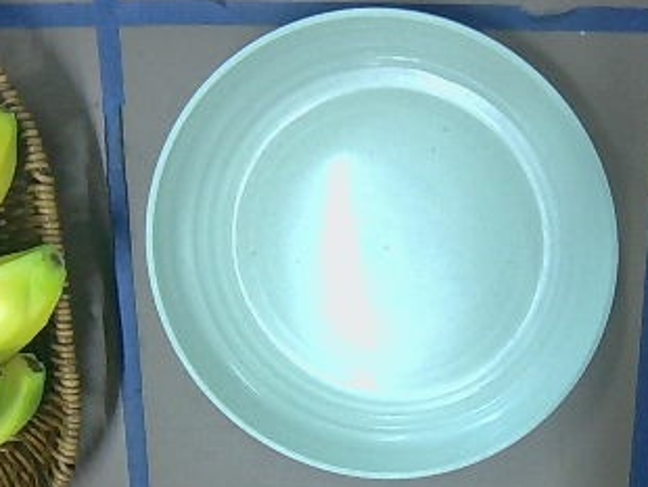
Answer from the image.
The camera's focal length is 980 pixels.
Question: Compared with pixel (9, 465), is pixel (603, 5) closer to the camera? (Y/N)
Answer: Y

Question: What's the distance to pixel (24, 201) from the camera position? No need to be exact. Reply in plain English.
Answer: Its depth is about 44 cm.

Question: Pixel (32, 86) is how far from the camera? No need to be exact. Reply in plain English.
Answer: Depth: 45 cm.

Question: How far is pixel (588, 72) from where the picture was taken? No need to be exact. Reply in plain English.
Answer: Somewhere near 40 cm.

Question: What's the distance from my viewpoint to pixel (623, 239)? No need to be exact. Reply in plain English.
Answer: 41 cm.

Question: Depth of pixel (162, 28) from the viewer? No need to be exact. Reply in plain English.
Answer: 43 cm from the camera.

